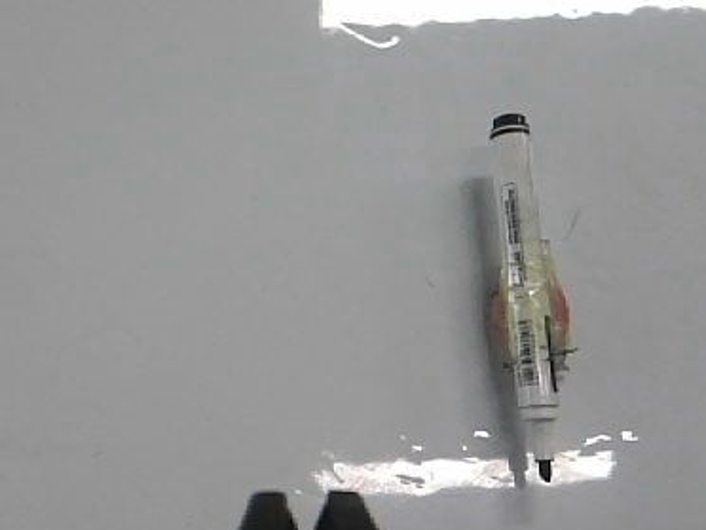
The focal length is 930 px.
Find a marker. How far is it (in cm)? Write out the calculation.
Location: (528, 293)
Endpoints: (517, 115), (549, 478)
Size in the image = √((549 - 517)² + (478 - 115)²) = 364 px
Actual size ≈ 13.5 cm
Distance from the camera = focal length · actual size / size in the image = 930 · 13.5 / 364 = 34.5 cm
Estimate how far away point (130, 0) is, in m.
0.393
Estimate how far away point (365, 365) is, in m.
0.353
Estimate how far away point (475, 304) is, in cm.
36.2
